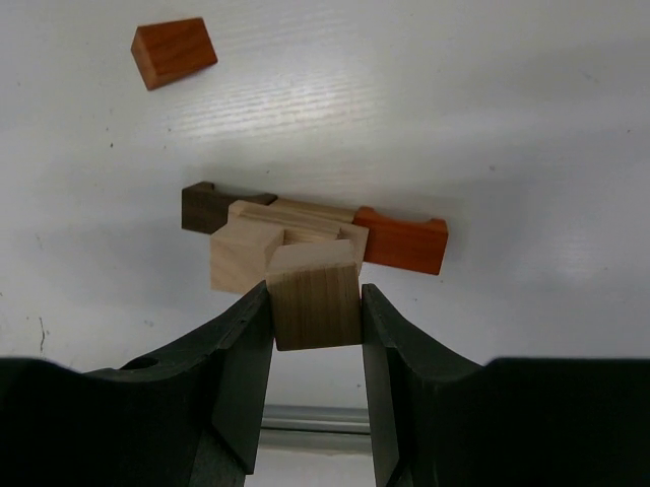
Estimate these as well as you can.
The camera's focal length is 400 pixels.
From where this photo was taken, how far away is the spot at pixel (304, 150) in cm? Number only.
27.5
At what distance from the camera does the spot at pixel (416, 215) appear in cm? Number only.
27.5
What's the distance from my viewpoint to the spot at pixel (93, 77) in cm? Number only.
28.7
